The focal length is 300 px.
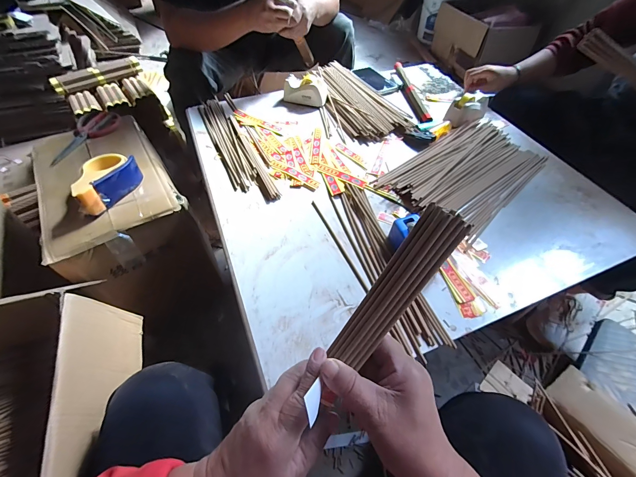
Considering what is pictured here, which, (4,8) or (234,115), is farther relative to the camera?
(4,8)

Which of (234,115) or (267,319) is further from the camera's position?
(234,115)

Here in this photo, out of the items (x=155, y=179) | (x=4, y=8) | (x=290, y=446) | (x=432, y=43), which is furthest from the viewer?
(x=432, y=43)

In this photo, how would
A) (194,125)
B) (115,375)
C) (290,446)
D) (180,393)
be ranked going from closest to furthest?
1. (290,446)
2. (180,393)
3. (115,375)
4. (194,125)

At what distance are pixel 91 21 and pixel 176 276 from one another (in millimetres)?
1576

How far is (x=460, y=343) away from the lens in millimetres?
887

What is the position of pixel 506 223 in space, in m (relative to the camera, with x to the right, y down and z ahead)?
(0.370, -0.029, 0.592)

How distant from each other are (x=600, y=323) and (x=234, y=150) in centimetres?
105.6

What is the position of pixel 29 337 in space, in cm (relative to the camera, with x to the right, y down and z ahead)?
(-54.8, 18.9, 57.2)

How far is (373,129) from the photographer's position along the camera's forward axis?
741mm

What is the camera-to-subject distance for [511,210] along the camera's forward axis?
60.9 centimetres

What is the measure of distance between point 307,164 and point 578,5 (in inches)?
70.18

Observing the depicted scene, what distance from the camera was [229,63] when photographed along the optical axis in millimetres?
1026

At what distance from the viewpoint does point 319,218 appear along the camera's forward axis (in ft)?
1.926

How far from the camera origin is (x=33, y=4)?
1253 mm

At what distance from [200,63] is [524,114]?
0.971 meters

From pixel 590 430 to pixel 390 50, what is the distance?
88.89 inches

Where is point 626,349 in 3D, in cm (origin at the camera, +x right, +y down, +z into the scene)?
(78.1, 28.0, 76.3)

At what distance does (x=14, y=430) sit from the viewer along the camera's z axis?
515 millimetres

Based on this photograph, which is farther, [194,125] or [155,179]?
[194,125]

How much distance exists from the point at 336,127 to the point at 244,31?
35.9 centimetres

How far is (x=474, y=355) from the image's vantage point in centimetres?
86.1

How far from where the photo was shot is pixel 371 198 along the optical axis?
2.044 ft
